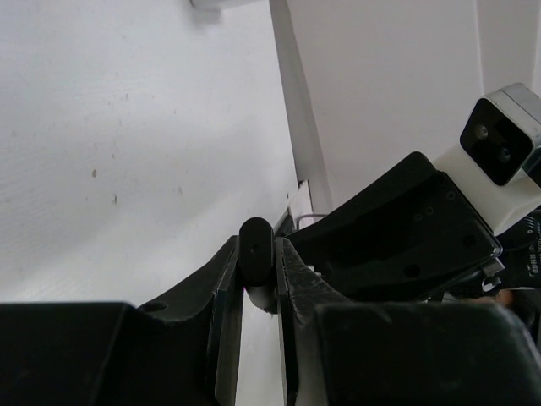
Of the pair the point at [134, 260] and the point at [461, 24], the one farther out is the point at [461, 24].
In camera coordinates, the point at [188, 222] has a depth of 0.361 m.
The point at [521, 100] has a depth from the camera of 0.168 m.
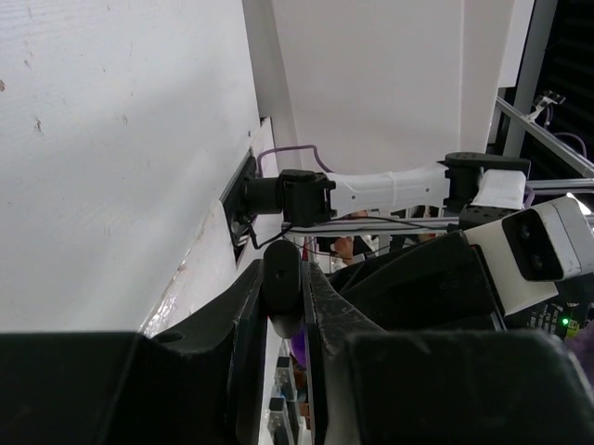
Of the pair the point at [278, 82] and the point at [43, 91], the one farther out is the point at [278, 82].
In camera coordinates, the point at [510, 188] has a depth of 0.465 m.
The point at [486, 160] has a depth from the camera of 0.539 m.
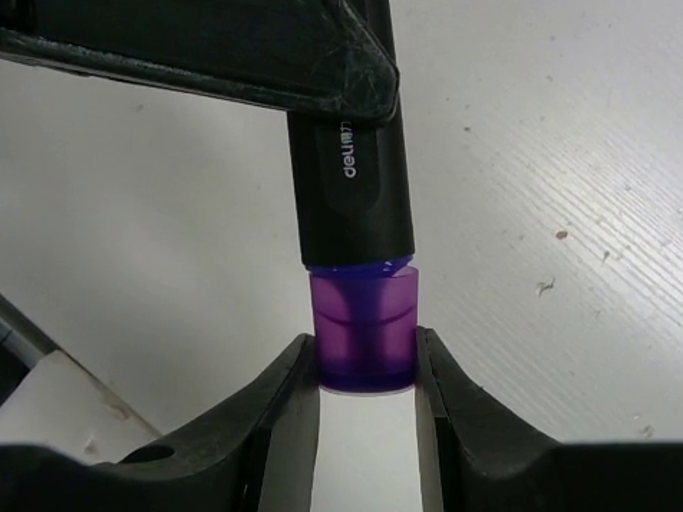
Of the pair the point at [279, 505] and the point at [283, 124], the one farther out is the point at [283, 124].
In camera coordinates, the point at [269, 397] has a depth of 0.098 m.
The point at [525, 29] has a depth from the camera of 0.277 m.
